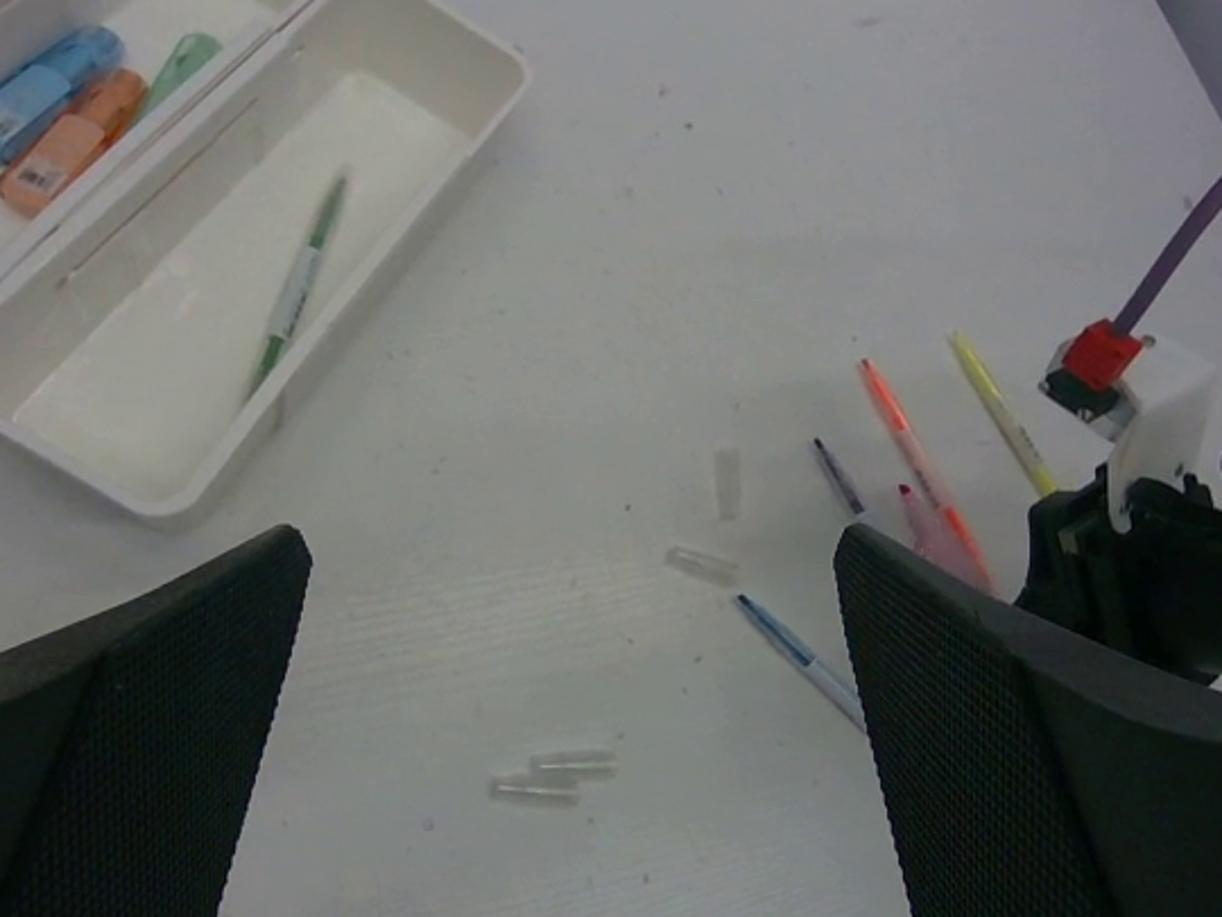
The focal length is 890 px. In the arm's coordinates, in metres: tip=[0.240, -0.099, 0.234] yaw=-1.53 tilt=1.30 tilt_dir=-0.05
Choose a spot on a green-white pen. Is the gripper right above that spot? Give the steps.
Green-white pen: at (295, 286)
Spot straight below the gripper: (390, 739)
Gap right in the picture ≈ -0.063 m
Gap up in the picture ≈ 0.189 m
Picture right, in the arm's axes = (cos(yaw), sin(yaw)) = (cos(-1.53), sin(-1.53)) = (0.041, -0.999)
Picture up, in the arm's axes = (-sin(yaw), cos(yaw)) = (0.999, 0.041)
Move = gap right × picture right + gap up × picture up = -0.063 × (0.041, -0.999) + 0.189 × (0.999, 0.041) = (0.186, 0.071) m
Goal = tip + move = (0.240, -0.099) + (0.186, 0.071) = (0.426, -0.028) m
Distance to move = √(0.186² + 0.071²) = 0.199 m
Lined up (within 0.02 m)? 0.199 ≥ 0.02, so no
